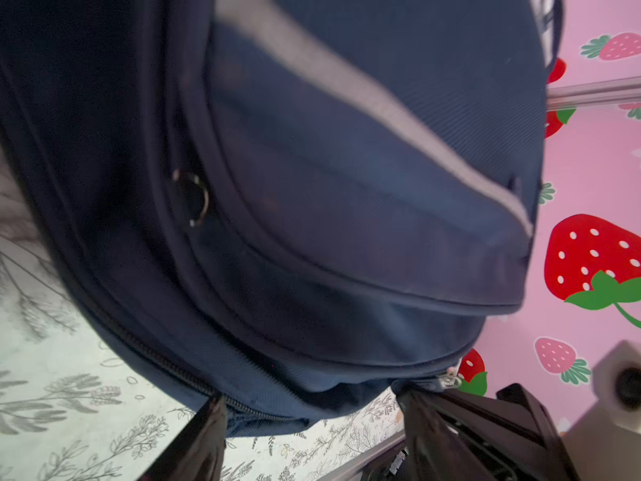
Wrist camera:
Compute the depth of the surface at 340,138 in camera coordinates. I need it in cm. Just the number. 6.9
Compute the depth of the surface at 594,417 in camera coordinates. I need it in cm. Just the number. 15.0
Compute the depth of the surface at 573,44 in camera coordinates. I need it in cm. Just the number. 54.9
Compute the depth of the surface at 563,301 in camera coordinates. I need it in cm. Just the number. 57.8
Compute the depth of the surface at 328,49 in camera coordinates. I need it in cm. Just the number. 6.6
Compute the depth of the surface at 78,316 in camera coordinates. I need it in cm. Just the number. 12.3
